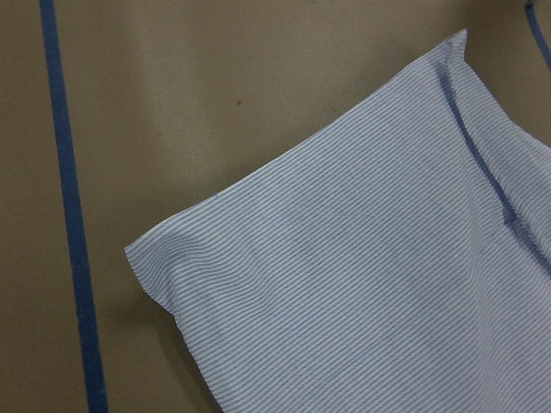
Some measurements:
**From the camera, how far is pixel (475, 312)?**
28.1 cm.

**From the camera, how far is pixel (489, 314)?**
28.3 cm.

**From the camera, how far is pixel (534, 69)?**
37.2 cm.

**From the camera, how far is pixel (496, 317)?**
28.4 cm.

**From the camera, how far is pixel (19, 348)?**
23.9 cm.

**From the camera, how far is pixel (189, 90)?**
31.0 cm.

